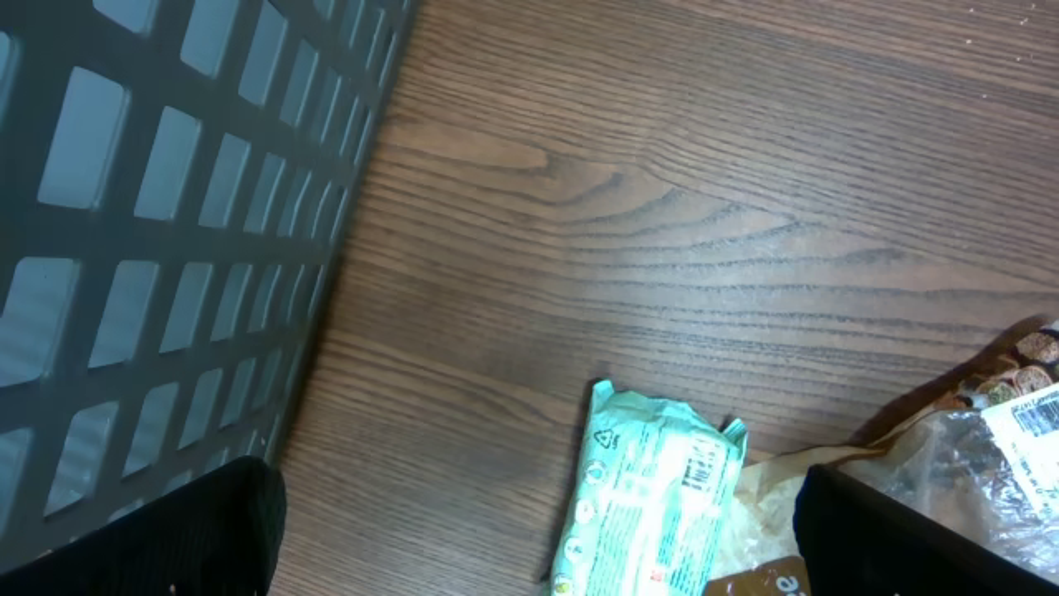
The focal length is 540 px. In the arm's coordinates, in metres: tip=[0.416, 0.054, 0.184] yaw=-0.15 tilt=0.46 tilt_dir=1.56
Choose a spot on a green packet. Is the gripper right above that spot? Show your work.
Green packet: pixel (659, 466)
Where the gripper would land: (552, 363)
Error right in the picture: about 0.052 m
Error up in the picture: about -0.046 m
Picture right, in the arm's axes = (cos(yaw), sin(yaw)) = (cos(-0.15), sin(-0.15)) = (0.989, -0.149)
Picture up, in the arm's axes = (-sin(yaw), cos(yaw)) = (0.149, 0.989)
Move = error right * picture right + error up * picture up = 0.052 * (0.989, -0.149) + (-0.046) * (0.149, 0.989) = (0.045, -0.053) m
New position = tip + move = (0.416, 0.054) + (0.045, -0.053) = (0.461, 0.001) m
Distance to move = sqrt(0.045^2 + (-0.053)^2) = 0.070 m
Lined up (within 0.02 m)? 0.070 >= 0.02, so no
